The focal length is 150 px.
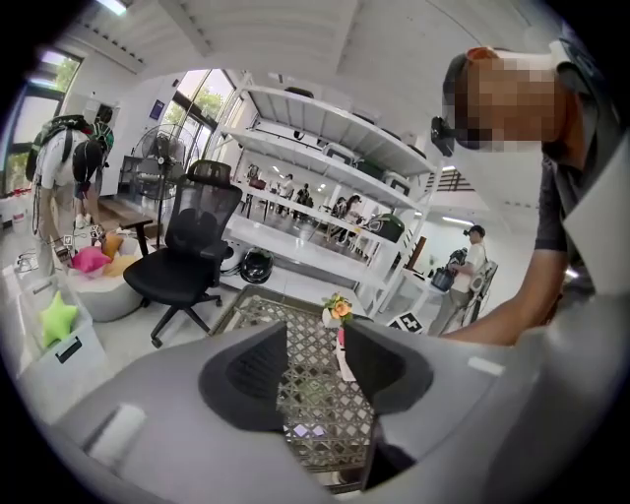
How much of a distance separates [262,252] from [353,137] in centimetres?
150.9

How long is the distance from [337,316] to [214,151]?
1.456 m

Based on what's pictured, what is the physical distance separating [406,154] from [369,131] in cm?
39.6

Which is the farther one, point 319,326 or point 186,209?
point 186,209

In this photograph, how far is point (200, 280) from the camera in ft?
2.358

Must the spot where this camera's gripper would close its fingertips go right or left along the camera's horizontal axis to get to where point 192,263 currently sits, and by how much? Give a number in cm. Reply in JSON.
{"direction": "left", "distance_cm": 85.6}

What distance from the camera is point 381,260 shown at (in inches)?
72.05

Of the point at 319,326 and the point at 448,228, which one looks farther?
the point at 448,228

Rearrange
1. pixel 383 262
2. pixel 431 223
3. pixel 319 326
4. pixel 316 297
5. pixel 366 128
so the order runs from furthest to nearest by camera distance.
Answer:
pixel 431 223, pixel 383 262, pixel 316 297, pixel 366 128, pixel 319 326

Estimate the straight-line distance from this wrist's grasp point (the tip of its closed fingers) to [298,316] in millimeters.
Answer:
505

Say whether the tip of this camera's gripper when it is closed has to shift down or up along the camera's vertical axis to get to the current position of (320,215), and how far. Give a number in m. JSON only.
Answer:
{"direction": "up", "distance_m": 0.338}

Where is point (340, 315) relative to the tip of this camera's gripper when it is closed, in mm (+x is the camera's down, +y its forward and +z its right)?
(166, 365, 65)

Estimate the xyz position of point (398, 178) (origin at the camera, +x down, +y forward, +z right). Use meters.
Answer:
(-0.713, 1.279, 0.788)

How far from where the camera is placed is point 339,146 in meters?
1.190

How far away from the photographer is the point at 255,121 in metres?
1.319

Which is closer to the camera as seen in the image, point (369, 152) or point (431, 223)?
point (369, 152)

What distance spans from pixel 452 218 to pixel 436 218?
2.354ft

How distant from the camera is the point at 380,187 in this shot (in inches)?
44.00

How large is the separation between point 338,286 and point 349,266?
55.0 centimetres

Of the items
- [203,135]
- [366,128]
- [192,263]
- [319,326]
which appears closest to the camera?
[319,326]

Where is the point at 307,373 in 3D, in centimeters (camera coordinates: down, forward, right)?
(34.3, 34.2, -3.0)

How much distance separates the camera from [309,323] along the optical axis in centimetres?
54.7

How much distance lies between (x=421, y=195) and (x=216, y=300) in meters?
2.295

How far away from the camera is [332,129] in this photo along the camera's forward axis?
1.225 m

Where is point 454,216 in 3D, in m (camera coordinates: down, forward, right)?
(-1.166, 3.885, 4.566)

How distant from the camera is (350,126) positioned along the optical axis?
1062 mm

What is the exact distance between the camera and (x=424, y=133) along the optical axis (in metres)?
1.450
